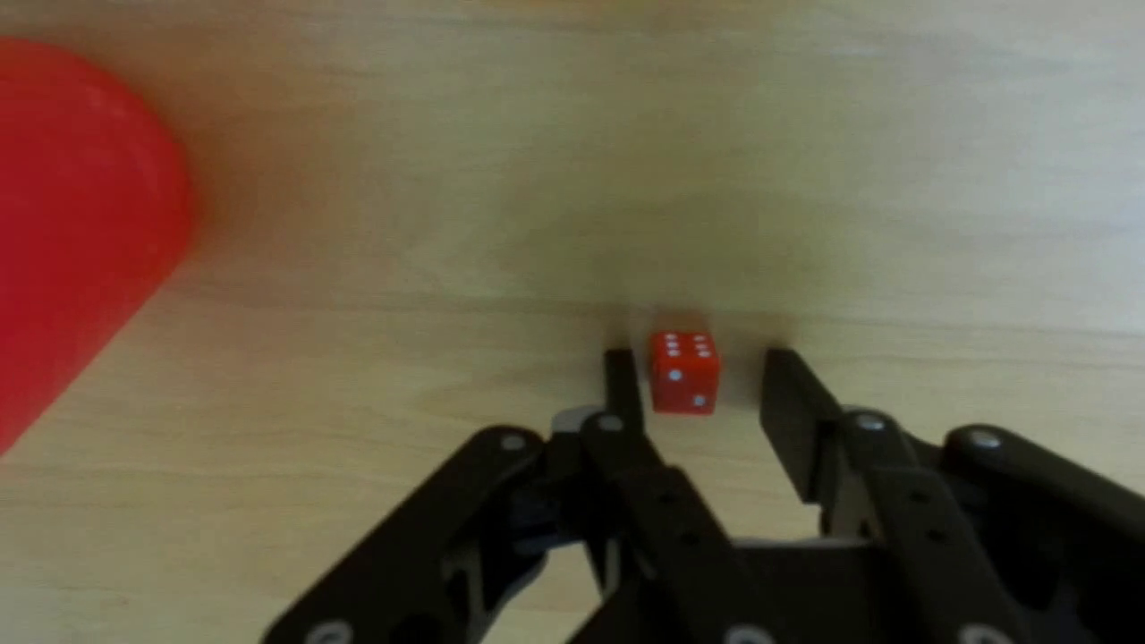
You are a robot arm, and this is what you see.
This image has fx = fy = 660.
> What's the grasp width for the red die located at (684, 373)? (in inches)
Approximately 0.6 inches.
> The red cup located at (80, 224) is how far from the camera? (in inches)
Approximately 4.3 inches.
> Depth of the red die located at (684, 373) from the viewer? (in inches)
Approximately 6.2 inches.
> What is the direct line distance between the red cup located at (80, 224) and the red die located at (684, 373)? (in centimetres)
Approximately 12.1 centimetres.
